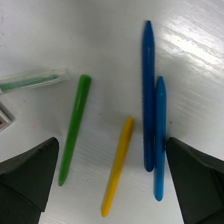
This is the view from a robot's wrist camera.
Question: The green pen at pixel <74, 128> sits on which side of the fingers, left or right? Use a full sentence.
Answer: Horizontally, the green pen at pixel <74, 128> is offset from the gripper to the left.

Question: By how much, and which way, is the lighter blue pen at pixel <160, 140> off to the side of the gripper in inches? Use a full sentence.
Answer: The arm's lateral step to align the jaws with the lighter blue pen at pixel <160, 140> is 1.5 inches to the right.

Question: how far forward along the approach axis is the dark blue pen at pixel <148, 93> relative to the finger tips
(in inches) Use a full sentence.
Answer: Ignoring sideways offset, the dark blue pen at pixel <148, 93> is ahead of the fingertips along the approach axis by 0.6 inches.

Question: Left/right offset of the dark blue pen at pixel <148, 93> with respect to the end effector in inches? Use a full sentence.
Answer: I need to move sideways to line up with the dark blue pen at pixel <148, 93>, and the move is 1.0 inches to the right.

